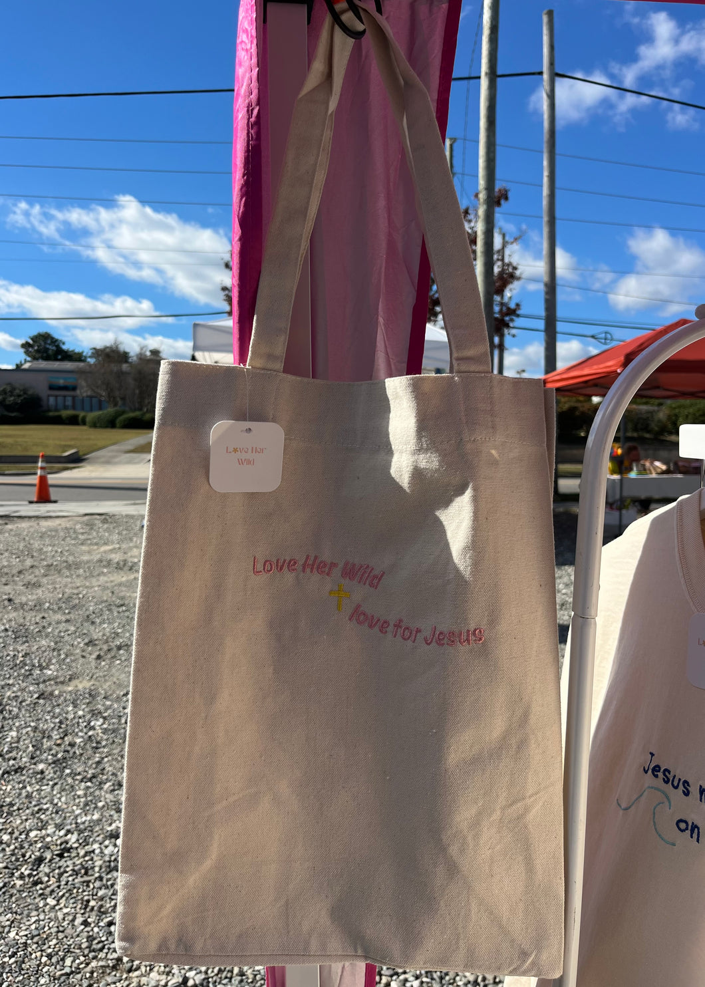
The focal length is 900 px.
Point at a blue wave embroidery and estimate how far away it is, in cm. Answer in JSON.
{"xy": [655, 809], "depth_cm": 72.2}
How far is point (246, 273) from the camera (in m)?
0.759
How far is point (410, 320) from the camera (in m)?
0.866
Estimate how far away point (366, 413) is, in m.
0.678
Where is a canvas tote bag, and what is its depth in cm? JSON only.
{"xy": [352, 636], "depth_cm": 66.2}
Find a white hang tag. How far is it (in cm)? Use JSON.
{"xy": [246, 457], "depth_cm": 65.4}
